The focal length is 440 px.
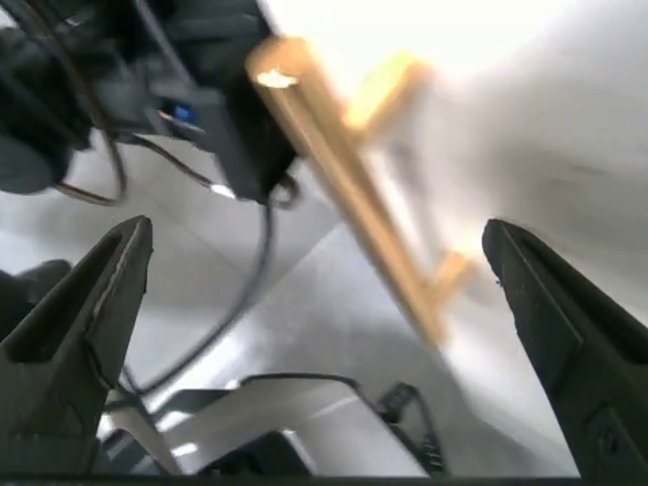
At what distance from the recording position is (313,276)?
89.5cm

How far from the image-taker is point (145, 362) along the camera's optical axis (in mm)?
802

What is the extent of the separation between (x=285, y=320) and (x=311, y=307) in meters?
0.059

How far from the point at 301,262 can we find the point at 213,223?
0.240 m

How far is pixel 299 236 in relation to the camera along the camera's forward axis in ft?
2.785

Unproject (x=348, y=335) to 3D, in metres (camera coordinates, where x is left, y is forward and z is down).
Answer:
(-0.043, 0.808, 0.166)

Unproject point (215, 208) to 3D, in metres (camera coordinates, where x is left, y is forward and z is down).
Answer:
(0.173, 0.696, -0.055)

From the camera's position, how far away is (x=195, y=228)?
693 millimetres

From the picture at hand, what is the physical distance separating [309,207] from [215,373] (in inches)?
15.18

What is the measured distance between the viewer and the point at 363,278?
0.850 metres

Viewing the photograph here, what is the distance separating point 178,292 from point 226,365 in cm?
21.7

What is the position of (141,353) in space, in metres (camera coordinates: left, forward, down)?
(0.333, 0.787, 0.200)

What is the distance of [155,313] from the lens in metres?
0.749

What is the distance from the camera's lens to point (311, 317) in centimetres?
85.5

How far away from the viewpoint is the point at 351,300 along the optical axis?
2.754 ft

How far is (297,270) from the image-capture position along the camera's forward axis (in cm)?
90.0
